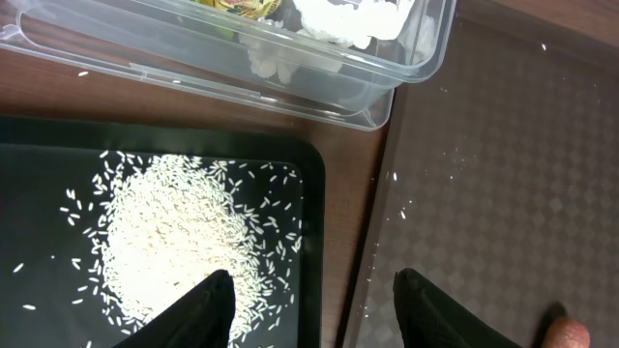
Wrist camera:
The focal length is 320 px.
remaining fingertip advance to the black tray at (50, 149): 14.5cm
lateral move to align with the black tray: 19.4cm left
